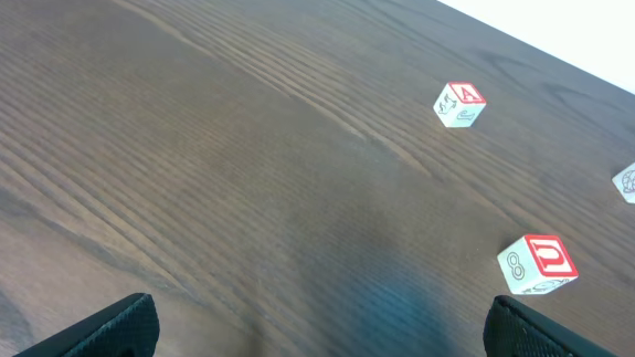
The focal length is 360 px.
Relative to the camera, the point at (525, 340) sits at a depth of 3.0in.
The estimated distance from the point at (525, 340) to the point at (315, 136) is 9.2in.
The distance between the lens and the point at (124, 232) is 8.2in.
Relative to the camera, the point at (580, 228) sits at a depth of 11.7in.
